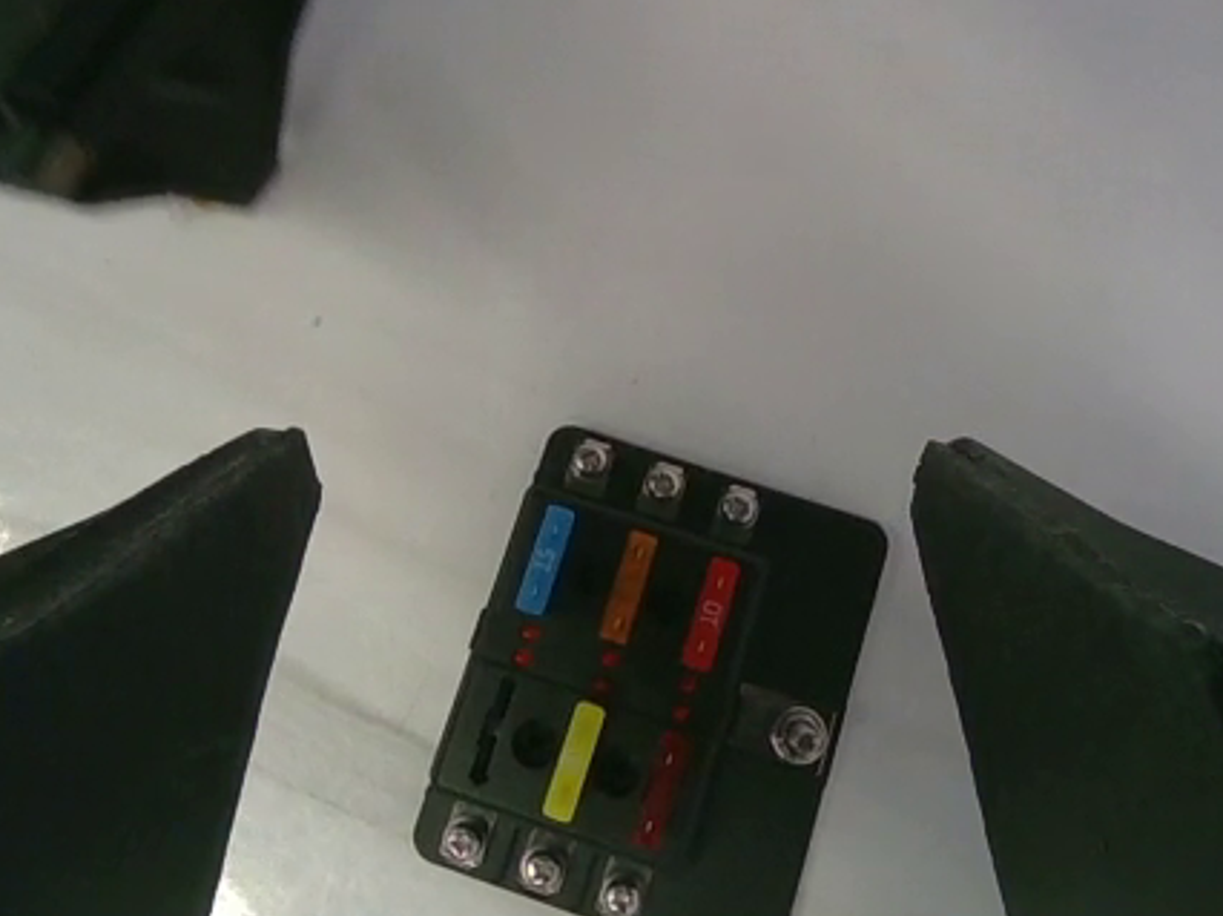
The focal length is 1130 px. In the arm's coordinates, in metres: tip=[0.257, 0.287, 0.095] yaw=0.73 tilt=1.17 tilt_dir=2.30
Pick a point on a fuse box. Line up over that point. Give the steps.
Fuse box: pixel (653, 730)
Spot straight below the gripper: (607, 514)
Gap right in the picture ≈ 0.008 m
Gap up in the picture ≈ -0.037 m
Picture right, in the arm's axes = (cos(yaw), sin(yaw)) = (cos(0.73), sin(0.73)) = (0.745, 0.667)
Picture up, in the arm's axes = (-sin(yaw), cos(yaw)) = (-0.667, 0.745)
Move = gap right × picture right + gap up × picture up = 0.008 × (0.745, 0.667) + (-0.037) × (-0.667, 0.745) = (0.031, -0.022) m
Goal = tip + move = (0.257, 0.287) + (0.031, -0.022) = (0.288, 0.265) m
Distance to move = √(0.031² + (-0.022)²) = 0.038 m
Lined up already (within 0.02 m)? 0.038 ≥ 0.02, so no
